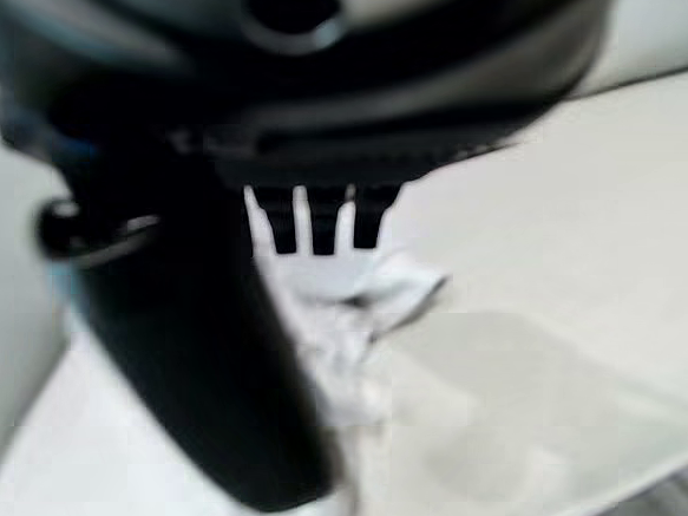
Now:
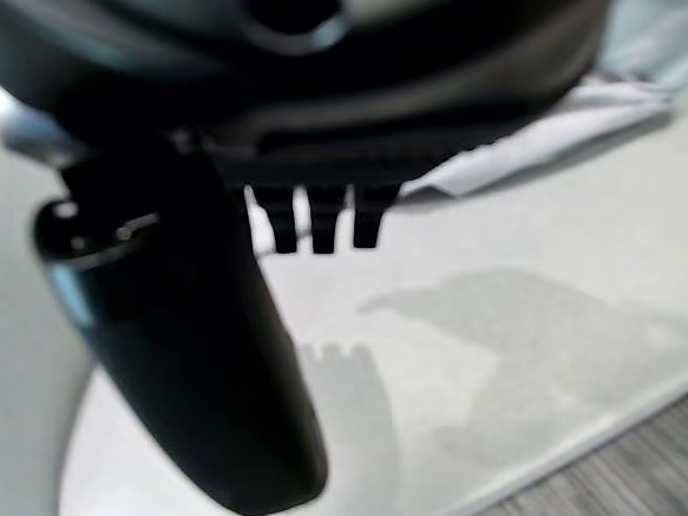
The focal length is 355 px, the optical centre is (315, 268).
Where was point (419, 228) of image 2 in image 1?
[406, 286]
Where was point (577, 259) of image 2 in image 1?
[555, 340]
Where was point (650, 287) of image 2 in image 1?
[624, 379]
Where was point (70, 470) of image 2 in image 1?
[22, 487]
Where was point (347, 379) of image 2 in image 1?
hidden
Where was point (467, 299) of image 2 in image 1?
[444, 366]
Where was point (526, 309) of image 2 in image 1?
[500, 385]
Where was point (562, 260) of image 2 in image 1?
[540, 339]
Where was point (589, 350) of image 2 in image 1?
[558, 435]
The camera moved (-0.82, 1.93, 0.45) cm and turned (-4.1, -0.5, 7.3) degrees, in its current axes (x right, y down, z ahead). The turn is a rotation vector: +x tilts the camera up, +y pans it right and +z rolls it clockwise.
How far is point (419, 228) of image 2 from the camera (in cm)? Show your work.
Match in image 1: (406, 286)
Lens distortion: small
Corrected for the turn = (406, 286) rotated by (4.1, 0.5, -7.3) degrees = (409, 249)
Disparity in y = 249 - 228 = 21 px
Pixels from centre = 249 - 268 = -19 px
Depth = (focal length * move down - pixels from centre * move ahead) / disparity = (355 * 1.93 - (-19) * 0.45) / 21 = (685.15 - (-8.55)) / 21 = 693.7 / 21 = 33.0 cm
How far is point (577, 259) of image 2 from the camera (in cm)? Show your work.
Match in image 1: (555, 340)
Lens distortion: small
Corrected for the turn = (555, 340) rotated by (4.1, 0.5, -7.3) degrees = (563, 283)
Disparity in y = 283 - 259 = 24 px
Pixels from centre = 283 - 268 = 15 px
Depth = (focal length * move down - pixels from centre * move ahead) / disparity = (355 * 1.93 - 15 * 0.45) / 24 = (685.15 - 6.75) / 24 = 678.4 / 24 = 28.3 cm
